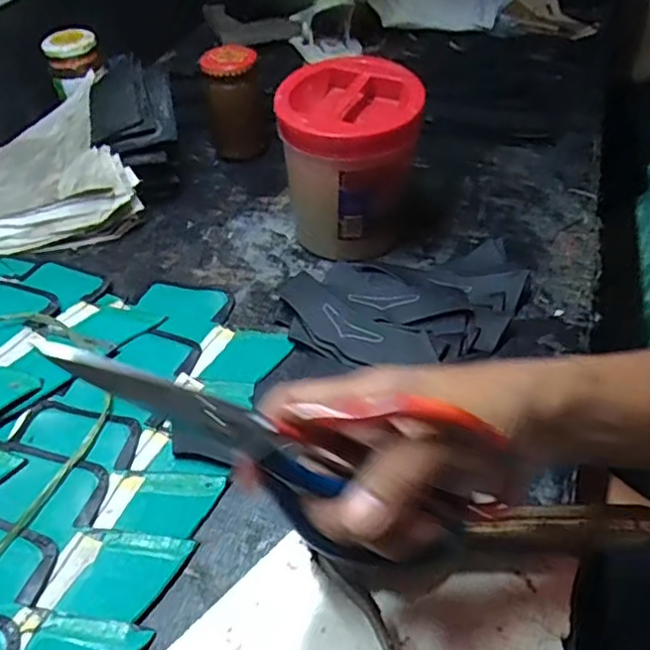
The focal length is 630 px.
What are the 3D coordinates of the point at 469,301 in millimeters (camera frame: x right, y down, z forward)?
(118, -19, 516)

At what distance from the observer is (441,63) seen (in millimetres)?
833

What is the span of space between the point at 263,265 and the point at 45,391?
0.734ft

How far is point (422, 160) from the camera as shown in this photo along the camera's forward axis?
681 millimetres

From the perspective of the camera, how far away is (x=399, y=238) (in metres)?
0.575

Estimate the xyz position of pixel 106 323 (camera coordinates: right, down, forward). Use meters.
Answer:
(-0.184, -0.002, 0.523)

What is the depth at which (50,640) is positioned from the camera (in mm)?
336

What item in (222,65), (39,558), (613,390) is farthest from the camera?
(222,65)

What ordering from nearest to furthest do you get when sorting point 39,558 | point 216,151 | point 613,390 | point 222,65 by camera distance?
point 613,390, point 39,558, point 222,65, point 216,151

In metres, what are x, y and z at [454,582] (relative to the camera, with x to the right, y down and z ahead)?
(0.071, 0.142, 0.346)

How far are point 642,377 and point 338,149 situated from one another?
0.285m

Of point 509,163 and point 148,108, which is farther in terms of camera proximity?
point 509,163

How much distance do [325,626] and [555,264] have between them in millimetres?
378

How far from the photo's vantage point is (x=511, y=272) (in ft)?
1.763

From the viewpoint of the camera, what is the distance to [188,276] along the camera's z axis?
57.6 cm

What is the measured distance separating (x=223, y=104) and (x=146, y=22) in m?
0.515

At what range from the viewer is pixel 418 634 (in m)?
0.328

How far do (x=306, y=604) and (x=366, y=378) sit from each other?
146 mm

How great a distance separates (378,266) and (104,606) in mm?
335

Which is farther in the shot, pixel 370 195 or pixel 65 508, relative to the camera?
pixel 370 195

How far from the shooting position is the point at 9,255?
60.4 centimetres

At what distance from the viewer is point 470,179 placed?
661mm

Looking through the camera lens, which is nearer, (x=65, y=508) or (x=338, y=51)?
(x=65, y=508)
